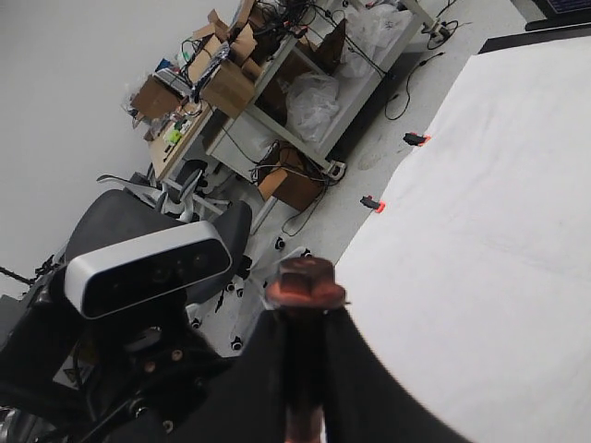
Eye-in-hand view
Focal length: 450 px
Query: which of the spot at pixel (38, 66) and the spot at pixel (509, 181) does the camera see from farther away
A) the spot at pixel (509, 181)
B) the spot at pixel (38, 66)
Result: B
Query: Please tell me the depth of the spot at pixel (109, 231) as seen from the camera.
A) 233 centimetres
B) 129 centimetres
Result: A
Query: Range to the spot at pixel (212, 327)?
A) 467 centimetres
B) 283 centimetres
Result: B
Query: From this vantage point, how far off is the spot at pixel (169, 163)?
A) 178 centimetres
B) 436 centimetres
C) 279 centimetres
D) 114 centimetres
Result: C
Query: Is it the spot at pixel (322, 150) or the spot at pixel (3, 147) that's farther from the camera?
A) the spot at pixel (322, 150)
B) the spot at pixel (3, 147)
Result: B
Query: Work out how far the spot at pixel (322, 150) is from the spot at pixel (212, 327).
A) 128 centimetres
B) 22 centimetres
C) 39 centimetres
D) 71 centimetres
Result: A
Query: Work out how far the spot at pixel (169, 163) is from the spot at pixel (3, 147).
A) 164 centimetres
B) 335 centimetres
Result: A
